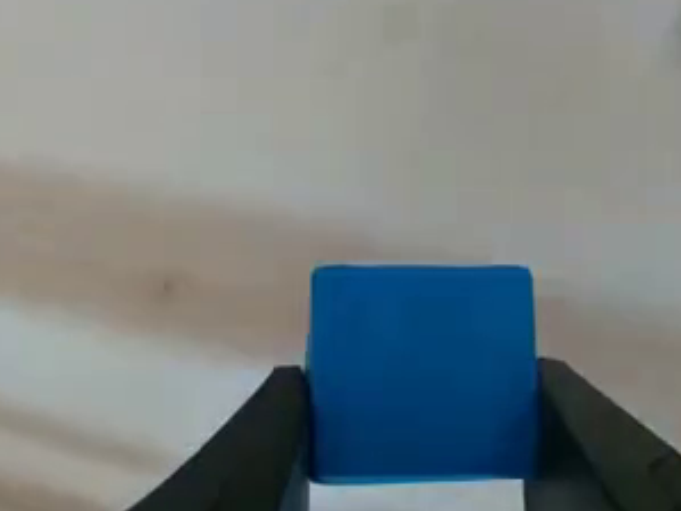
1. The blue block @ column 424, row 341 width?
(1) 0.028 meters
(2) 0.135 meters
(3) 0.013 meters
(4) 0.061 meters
1
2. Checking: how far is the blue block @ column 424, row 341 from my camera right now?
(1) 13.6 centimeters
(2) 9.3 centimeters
2
